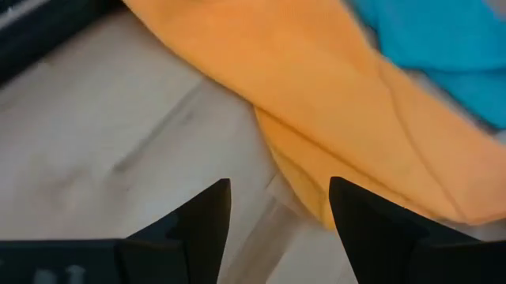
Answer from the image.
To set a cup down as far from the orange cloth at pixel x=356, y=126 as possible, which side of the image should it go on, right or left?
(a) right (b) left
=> b
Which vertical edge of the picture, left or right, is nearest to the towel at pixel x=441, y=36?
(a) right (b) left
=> a
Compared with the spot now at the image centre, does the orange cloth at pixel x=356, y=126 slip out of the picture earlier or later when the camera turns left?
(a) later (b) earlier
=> b
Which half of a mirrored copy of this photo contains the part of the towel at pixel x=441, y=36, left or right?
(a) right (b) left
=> b
